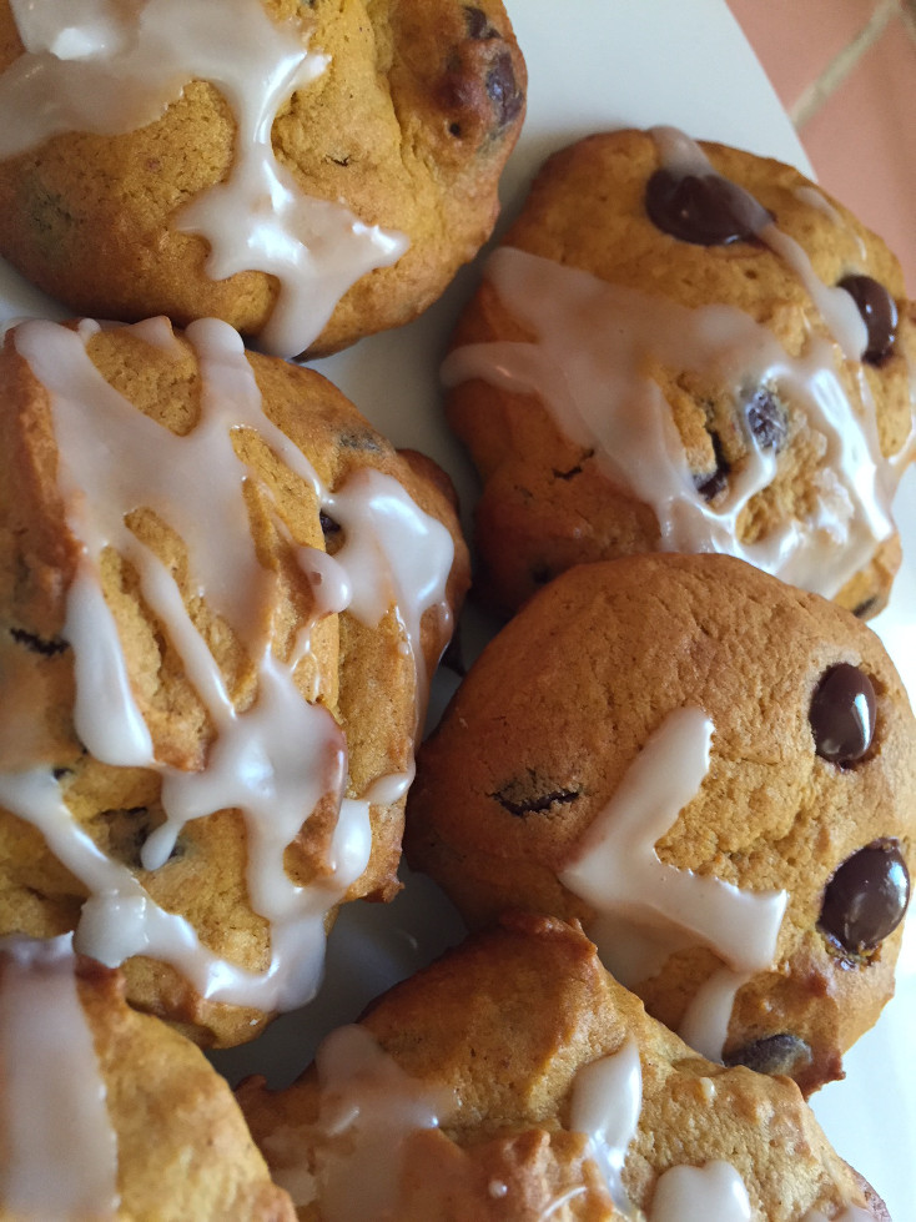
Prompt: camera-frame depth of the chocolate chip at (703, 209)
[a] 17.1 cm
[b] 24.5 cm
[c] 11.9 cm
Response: [a]

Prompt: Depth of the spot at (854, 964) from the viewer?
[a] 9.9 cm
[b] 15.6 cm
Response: [b]

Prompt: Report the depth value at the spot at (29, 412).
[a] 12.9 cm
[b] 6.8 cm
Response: [a]

